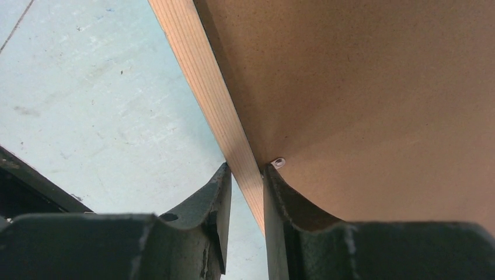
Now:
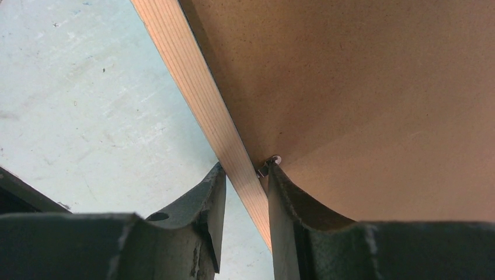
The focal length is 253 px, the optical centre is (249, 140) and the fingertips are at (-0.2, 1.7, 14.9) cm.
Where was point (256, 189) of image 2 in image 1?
[260, 188]
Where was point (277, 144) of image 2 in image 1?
[282, 147]
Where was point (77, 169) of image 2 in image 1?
[91, 164]
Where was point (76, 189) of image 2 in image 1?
[89, 183]
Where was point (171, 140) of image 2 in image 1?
[181, 139]
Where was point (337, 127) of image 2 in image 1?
[340, 133]
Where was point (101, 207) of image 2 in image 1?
[112, 200]
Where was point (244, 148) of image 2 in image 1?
[251, 150]
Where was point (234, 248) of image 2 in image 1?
[235, 243]
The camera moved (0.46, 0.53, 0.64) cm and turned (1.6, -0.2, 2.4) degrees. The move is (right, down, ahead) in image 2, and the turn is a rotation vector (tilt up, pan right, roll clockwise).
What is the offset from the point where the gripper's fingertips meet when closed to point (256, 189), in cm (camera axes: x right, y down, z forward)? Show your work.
Match in image 1: (260, 188)
Lens distortion: small
Corrected for the turn = (260, 188) rotated by (-1.6, 0.2, -2.4) degrees = (263, 195)
Shift in x = 263 - 256 = 7 px, too small to triangulate
Estimated depth: about 15.1 cm
Right of the camera = (x - centre x) * depth / focal length = (256 - 249) * 15.1 / 253 = 0.4 cm
Down from the camera = (y - centre y) * depth / focal length = (189 - 140) * 15.1 / 253 = 2.9 cm
From the fingertips = (right, down, depth) - fingertips = (0.4, 2.9, 15.1) - (-0.2, 1.7, 14.9) = (0.6, 1.2, 0.2) cm
Between the fingers? yes
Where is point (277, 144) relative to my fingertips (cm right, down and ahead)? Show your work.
Match in image 1: (282, 147)
Lens distortion: small
Corrected for the turn = (282, 147) rotated by (-1.6, 0.2, -2.4) degrees = (283, 153)
Shift in y = 153 - 144 = 9 px, too small to triangulate
Estimated depth: about 14.4 cm
Right of the camera = (x - centre x) * depth / focal length = (277 - 249) * 14.4 / 253 = 1.6 cm
Down from the camera = (y - centre y) * depth / focal length = (144 - 140) * 14.4 / 253 = 0.2 cm
From the fingertips = (right, down, depth) - fingertips = (1.6, 0.2, 14.4) - (-0.2, 1.7, 14.9) = (1.8, -1.5, -0.5) cm
Between the fingers? maybe
